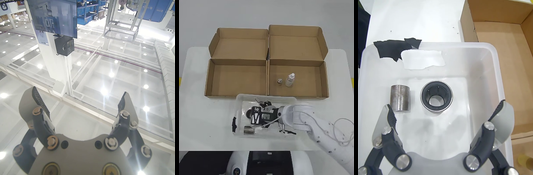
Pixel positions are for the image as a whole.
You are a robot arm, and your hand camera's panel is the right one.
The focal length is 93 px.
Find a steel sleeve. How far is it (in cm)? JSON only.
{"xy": [400, 98], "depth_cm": 17.8}
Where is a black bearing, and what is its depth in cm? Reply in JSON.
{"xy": [436, 99], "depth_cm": 21.5}
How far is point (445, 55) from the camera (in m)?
0.15
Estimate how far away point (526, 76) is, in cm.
23.6
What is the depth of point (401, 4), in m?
0.27
